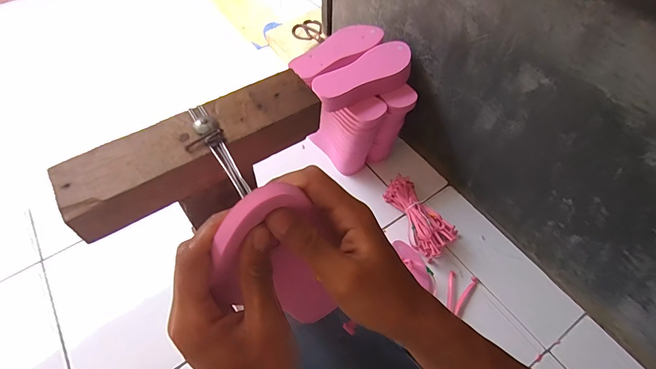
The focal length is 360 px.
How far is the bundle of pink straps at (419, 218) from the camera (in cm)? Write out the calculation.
Edge pixels: (388, 186), (445, 247)
True size ≈ 20.1 cm
Size in the image = √((445 − 388)² + (247 − 186)²) = 83 px
Depth = focal length × true size ÷ size in the image = 360 × 20.1 ÷ 83 = 87.2 cm
